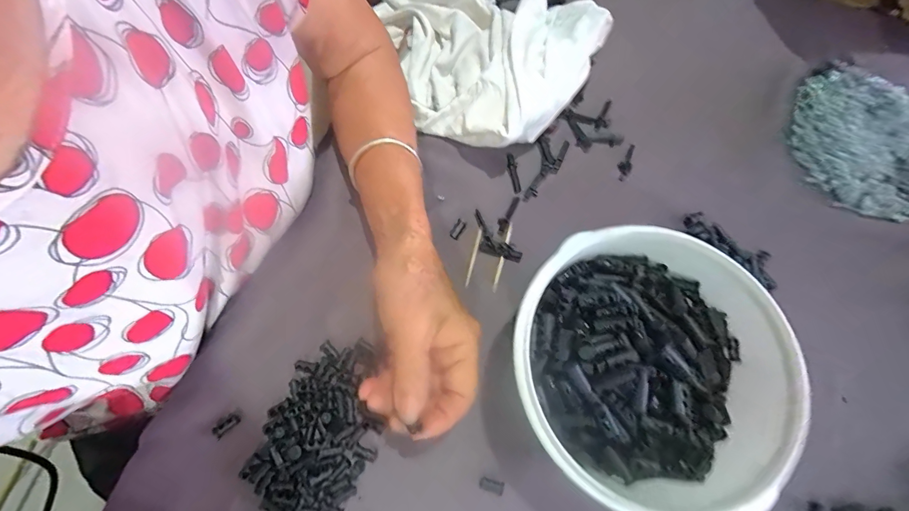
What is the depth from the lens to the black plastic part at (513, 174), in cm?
34.1
